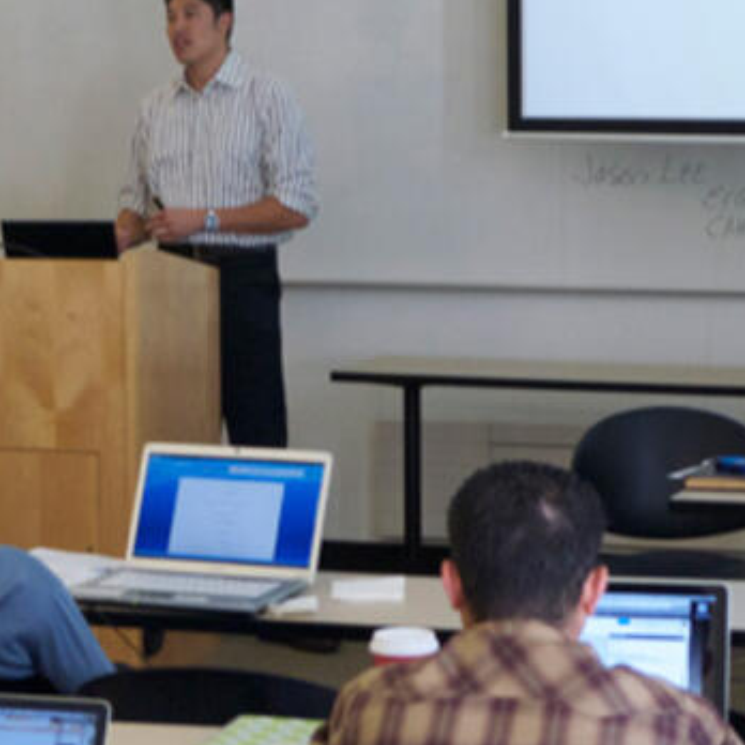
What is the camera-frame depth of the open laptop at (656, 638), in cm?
271.1
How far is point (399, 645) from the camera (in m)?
2.713
